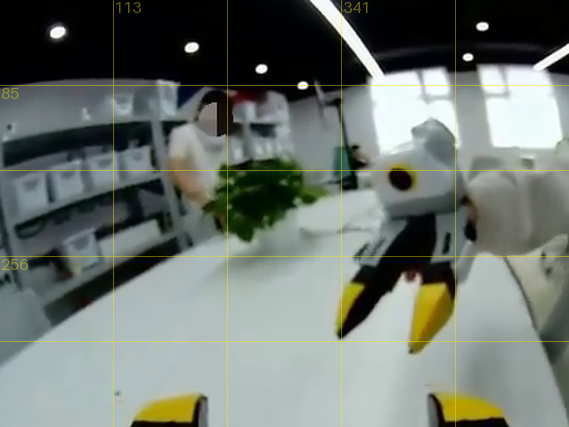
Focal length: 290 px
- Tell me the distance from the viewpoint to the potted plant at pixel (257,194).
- 82.0 centimeters
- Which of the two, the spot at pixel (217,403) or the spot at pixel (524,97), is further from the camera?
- the spot at pixel (524,97)
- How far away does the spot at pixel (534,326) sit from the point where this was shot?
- 26.5 centimeters
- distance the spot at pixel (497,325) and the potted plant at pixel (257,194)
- 67.0 centimeters
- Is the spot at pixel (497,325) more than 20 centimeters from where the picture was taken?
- yep
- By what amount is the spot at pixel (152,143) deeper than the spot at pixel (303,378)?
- 218.9 centimeters
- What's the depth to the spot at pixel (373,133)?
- 503.2 centimeters
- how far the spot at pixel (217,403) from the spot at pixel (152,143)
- 266.1 centimeters
